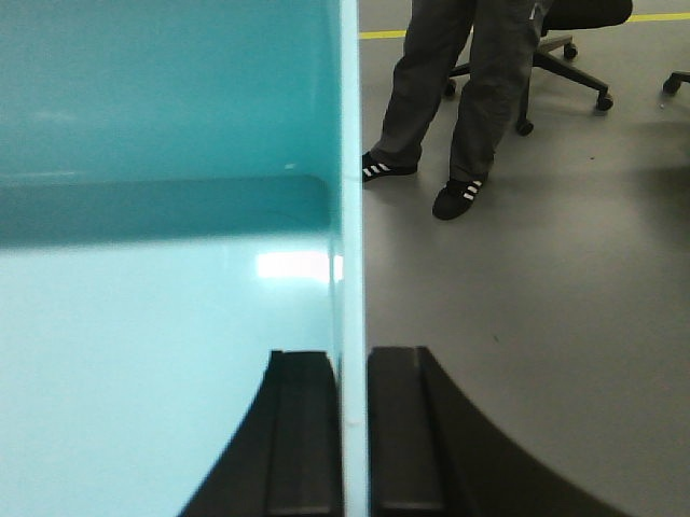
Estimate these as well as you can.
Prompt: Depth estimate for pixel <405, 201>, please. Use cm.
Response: ~174.5 cm

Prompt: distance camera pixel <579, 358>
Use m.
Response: ~1.356 m

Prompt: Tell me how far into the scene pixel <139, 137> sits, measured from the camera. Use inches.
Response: ~10.4 in

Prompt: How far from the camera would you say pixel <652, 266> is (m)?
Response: ~1.525 m

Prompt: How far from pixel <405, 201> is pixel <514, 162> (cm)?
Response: ~41.9 cm

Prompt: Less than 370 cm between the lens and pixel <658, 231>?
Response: yes

